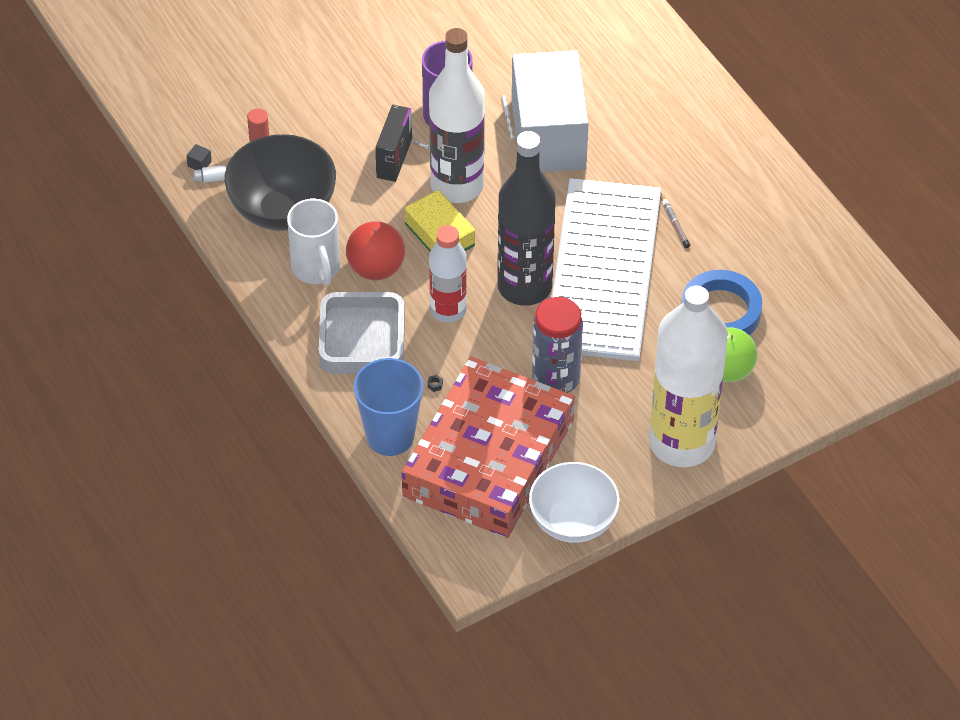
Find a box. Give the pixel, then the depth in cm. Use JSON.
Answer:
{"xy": [393, 143], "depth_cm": 411.3}

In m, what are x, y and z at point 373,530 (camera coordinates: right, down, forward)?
(-0.173, 0.277, 4.767)

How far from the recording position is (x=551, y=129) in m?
4.097

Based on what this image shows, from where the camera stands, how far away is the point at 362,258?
13.122 ft

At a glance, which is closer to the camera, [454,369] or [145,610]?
[454,369]

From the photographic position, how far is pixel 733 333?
3914mm

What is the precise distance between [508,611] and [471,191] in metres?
0.844

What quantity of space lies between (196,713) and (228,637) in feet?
0.474

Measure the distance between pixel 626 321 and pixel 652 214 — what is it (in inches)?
7.72

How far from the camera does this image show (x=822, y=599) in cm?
469.1

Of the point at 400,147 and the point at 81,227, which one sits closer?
the point at 400,147

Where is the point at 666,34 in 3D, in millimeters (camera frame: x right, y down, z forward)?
(275, -480, 4331)

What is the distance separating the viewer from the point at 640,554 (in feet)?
15.555

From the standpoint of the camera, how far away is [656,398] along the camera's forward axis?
3788mm

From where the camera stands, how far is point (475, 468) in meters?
3.791

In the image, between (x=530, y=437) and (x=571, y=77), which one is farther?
(x=571, y=77)

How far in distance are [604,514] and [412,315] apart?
0.421 metres

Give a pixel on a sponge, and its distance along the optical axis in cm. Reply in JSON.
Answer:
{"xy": [435, 217], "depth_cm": 407.1}

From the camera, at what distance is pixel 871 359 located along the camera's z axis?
3972 mm
